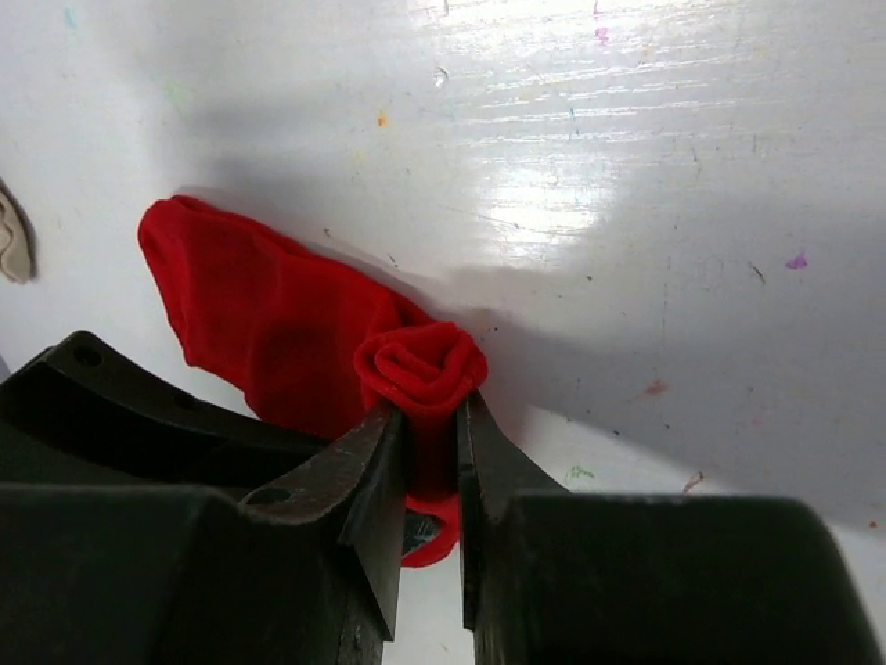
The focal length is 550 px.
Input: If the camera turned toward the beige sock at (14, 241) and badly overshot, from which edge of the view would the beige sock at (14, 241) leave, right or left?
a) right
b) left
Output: a
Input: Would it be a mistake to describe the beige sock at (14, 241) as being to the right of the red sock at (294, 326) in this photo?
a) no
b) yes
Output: b
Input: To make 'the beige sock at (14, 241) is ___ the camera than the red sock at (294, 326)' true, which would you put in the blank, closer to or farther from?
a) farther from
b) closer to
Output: a
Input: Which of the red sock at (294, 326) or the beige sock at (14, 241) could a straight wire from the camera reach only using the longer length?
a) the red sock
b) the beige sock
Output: b
